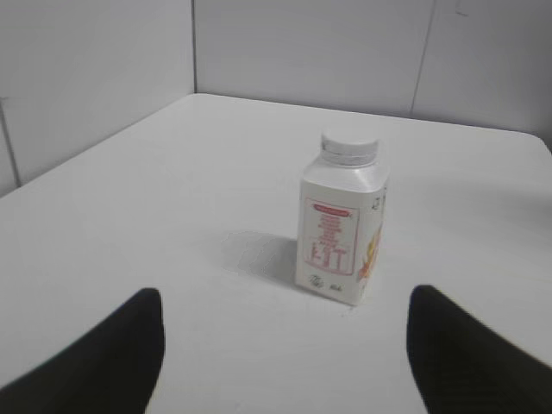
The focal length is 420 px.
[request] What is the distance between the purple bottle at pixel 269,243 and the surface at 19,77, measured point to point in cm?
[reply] I don't see the purple bottle anywhere in the frame.
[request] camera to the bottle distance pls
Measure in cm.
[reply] It's 33.5 cm away.
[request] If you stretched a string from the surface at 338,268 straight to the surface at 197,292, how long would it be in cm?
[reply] Roughly 12.4 cm.
